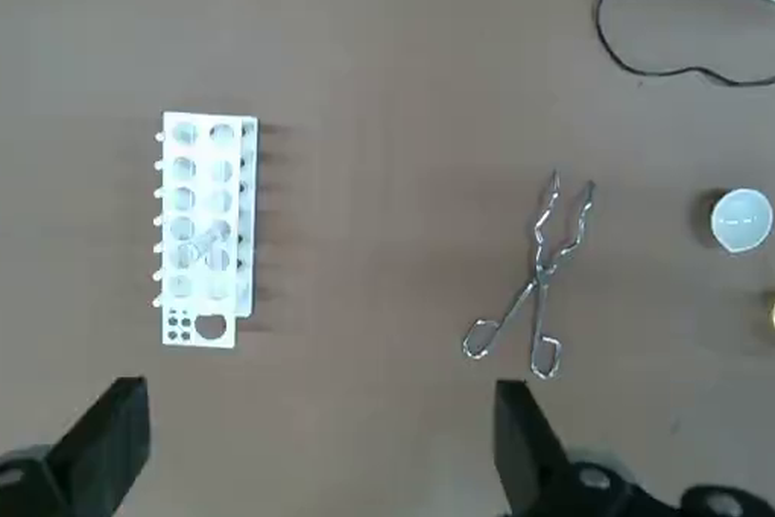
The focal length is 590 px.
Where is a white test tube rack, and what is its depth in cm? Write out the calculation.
Pixel: (207, 228)
Opposite edges: (202, 345), (208, 114)
Size in the image = √((208 − 202)² + (345 − 114)²) = 231 px
True size ≈ 22.0 cm
Distance from the camera = focal length × true size ÷ size in the image = 590 × 22.0 ÷ 231 = 56.2 cm
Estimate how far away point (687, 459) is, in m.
0.687
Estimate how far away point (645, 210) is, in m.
0.646
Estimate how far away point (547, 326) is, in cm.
66.4
